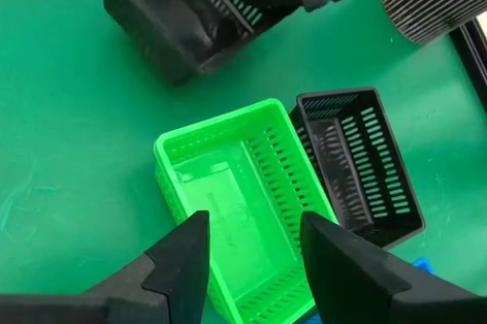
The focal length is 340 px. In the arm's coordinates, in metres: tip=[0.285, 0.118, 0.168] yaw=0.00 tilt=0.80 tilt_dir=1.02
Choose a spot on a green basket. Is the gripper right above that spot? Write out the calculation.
Green basket: at (242, 220)
Where the gripper would land: (132, 256)
Error right in the image: about 0.092 m
Error up in the image: about 0.032 m
Image right, in the arm's axes = (cos(yaw), sin(yaw)) = (cos(0.00), sin(0.00)) = (1.000, 0.000)
Image up, in the arm's axes = (-sin(yaw), cos(yaw)) = (0.000, 1.000)
Move = error right * image right + error up * image up = 0.092 * (1.000, 0.000) + 0.032 * (0.000, 1.000) = (0.092, 0.032) m
Target = tip + move = (0.285, 0.118) + (0.092, 0.032) = (0.377, 0.150) m
Distance to move = sqrt(0.092^2 + 0.032^2) = 0.097 m
Lined up (within 0.02 m)? 0.097 >= 0.02, so no
